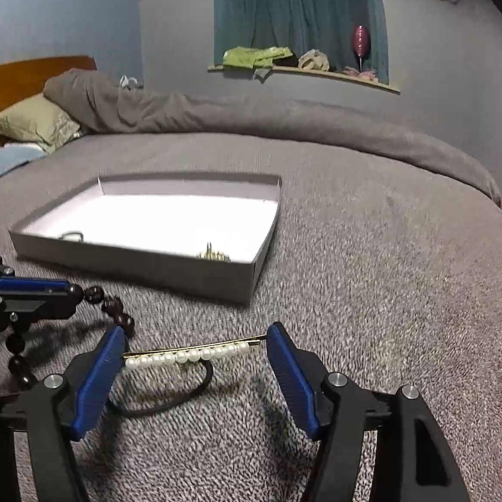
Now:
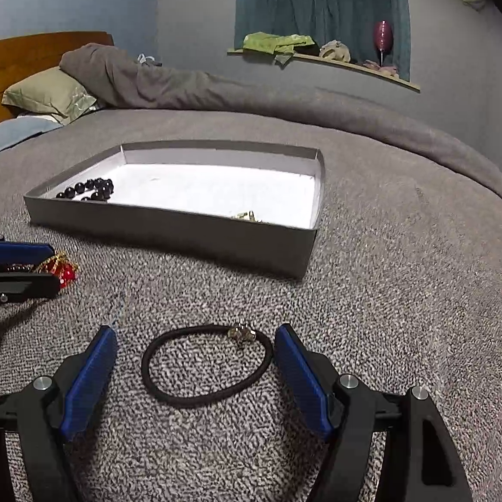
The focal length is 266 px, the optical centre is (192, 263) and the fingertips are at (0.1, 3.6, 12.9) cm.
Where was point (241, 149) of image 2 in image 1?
[208, 179]
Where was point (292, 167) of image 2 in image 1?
[257, 194]
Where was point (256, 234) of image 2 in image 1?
[203, 268]
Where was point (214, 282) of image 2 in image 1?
[167, 312]
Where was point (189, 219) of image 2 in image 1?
[149, 255]
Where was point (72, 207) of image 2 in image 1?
[51, 243]
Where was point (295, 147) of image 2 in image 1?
[259, 174]
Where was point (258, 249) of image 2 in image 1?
[205, 281]
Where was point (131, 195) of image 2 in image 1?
[105, 227]
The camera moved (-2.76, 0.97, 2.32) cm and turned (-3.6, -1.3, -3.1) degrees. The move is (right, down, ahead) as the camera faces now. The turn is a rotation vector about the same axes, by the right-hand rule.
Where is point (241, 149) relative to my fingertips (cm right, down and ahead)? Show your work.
Match in image 1: (208, 179)
Lens distortion: too large to triangulate
Depth by eye: about 30.5 cm
Right of the camera: about 6.1 cm
Down from the camera: about -14.2 cm
From the fingertips = (right, down, depth) - fingertips = (6.1, -14.2, 30.5) - (0.1, 3.6, 12.9) = (6.0, -17.8, 17.6) cm
Would closing now pinch that exact spot? no
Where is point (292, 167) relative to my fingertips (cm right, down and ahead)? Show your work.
Match in image 1: (257, 194)
Lens distortion: too large to triangulate
Depth by eye: about 28.7 cm
Right of the camera: about 12.0 cm
Down from the camera: about -11.6 cm
From the fingertips = (right, down, depth) - fingertips = (12.0, -11.6, 28.7) - (0.1, 3.6, 12.9) = (11.9, -15.2, 15.8) cm
Would closing now pinch that exact spot? no
